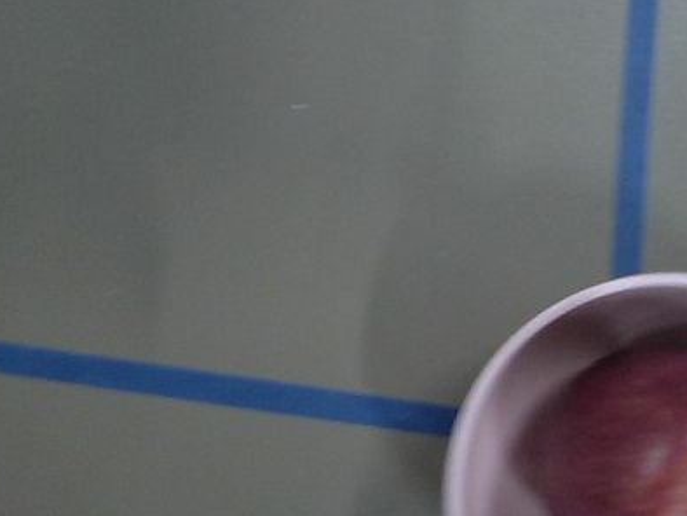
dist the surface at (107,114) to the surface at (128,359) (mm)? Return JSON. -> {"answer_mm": 80}
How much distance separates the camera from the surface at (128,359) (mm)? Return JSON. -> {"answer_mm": 265}
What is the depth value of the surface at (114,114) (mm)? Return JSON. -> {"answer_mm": 270}
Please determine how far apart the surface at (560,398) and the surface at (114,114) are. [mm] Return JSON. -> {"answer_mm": 168}
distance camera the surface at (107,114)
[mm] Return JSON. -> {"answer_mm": 270}
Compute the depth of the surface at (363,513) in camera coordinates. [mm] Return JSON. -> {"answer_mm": 258}
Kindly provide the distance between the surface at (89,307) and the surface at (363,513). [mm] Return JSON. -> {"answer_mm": 108}
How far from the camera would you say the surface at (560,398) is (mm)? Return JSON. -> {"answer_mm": 240}
